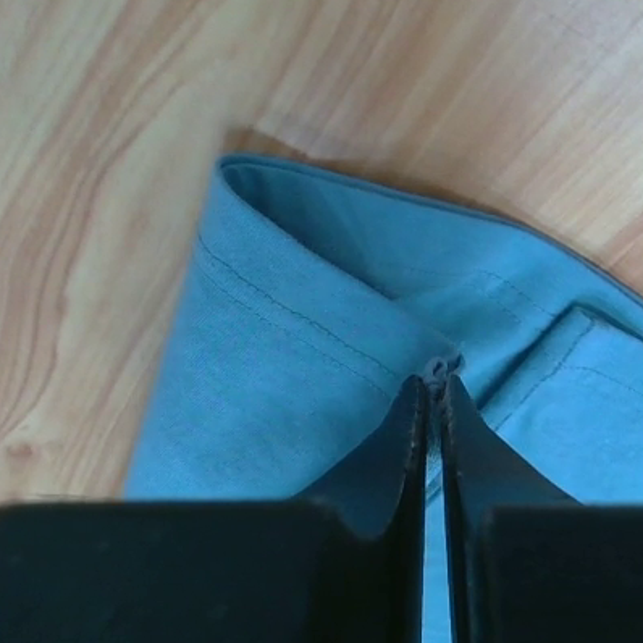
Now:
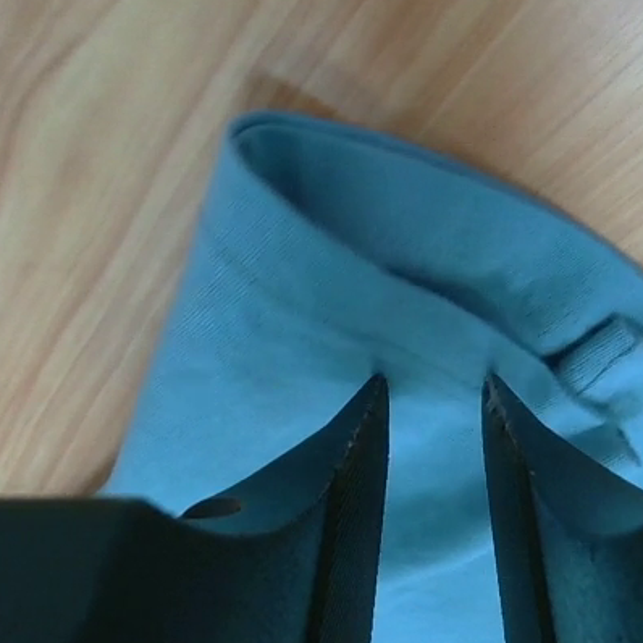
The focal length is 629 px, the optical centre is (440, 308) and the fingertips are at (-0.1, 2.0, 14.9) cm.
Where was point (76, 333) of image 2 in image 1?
[141, 355]
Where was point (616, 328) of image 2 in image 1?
[575, 314]
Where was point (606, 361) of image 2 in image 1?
[571, 342]
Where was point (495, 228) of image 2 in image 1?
[469, 243]
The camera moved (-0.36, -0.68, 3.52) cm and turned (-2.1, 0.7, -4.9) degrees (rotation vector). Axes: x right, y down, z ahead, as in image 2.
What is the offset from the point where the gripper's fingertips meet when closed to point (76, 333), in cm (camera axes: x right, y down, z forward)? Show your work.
Same point in image 1: (141, 355)
Lens distortion: small
With the camera's turn undone = (141, 355) rotated by (2.1, -0.7, 4.9) degrees = (130, 306)
Shift in x = 130 - 76 = 54 px
Pixels from centre = 130 - 440 = -310 px
Depth = (focal length * move right - pixels from centre * move ahead) / shift = (629 * (-0.36) - (-310) * 3.52) / 54 = (-226.44 - (-1091.2)) / 54 = 864.76 / 54 = 16.0 cm
Right of the camera = (x - centre x) * depth / focal length = (76 - 440) * 16.0 / 629 = -9.3 cm
Down from the camera = (y - centre y) * depth / focal length = (333 - 308) * 16.0 / 629 = 0.6 cm
From the fingertips = (right, down, depth) - fingertips = (-9.3, 0.6, 16.0) - (-0.1, 2.0, 14.9) = (-9.2, -1.4, 1.1) cm
Between the fingers? no
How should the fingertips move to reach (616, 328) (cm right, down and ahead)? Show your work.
Same point in image 1: (575, 314)
Lens distortion: small
With the camera's turn undone = (575, 314) rotated by (2.1, -0.7, 4.9) degrees = (567, 302)
Shift in x = 567 - 616 = -49 px
Pixels from centre = 567 - 440 = 127 px
Depth = (focal length * move right - pixels from centre * move ahead) / shift = (629 * (-0.36) - 127 * 3.52) / (-49) = (-226.44 - 447.04) / (-49) = -673.48 / (-49) = 13.7 cm
Right of the camera = (x - centre x) * depth / focal length = (616 - 440) * 13.7 / 629 = 3.8 cm
Down from the camera = (y - centre y) * depth / focal length = (328 - 308) * 13.7 / 629 = 0.4 cm
From the fingertips = (right, down, depth) - fingertips = (3.8, 0.4, 13.7) - (-0.1, 2.0, 14.9) = (3.9, -1.6, -1.2) cm
Between the fingers? no
